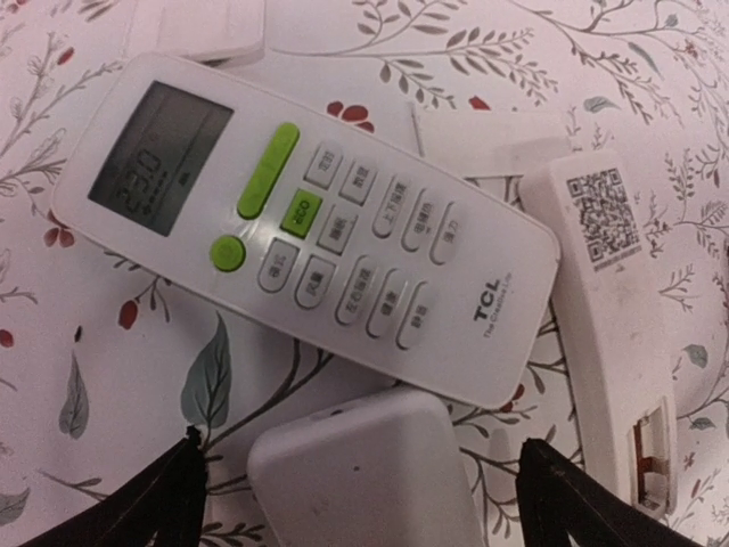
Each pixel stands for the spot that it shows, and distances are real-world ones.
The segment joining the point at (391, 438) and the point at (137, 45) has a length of 14 centimetres.
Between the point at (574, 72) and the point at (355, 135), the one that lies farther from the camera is the point at (574, 72).
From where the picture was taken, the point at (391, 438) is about 9 centimetres away.
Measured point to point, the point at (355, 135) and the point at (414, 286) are 4 centimetres apart.
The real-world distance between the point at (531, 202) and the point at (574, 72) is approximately 7 centimetres.
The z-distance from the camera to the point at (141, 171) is 9 centimetres.
